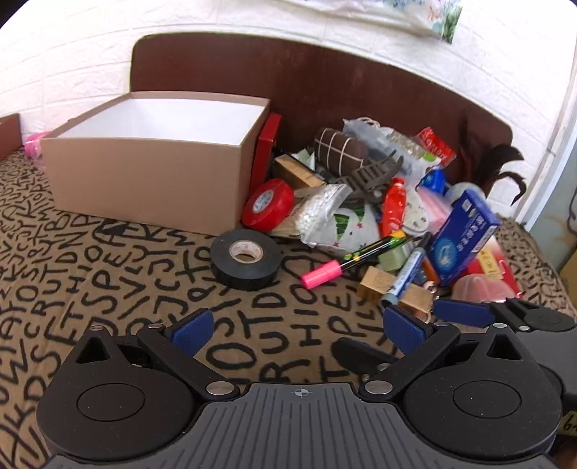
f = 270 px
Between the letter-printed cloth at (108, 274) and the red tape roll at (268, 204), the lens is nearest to the letter-printed cloth.
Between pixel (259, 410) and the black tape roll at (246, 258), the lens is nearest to pixel (259, 410).
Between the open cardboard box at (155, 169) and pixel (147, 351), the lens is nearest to pixel (147, 351).
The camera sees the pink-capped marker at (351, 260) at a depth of 0.300 m.
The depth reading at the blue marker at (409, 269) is 0.280 m.
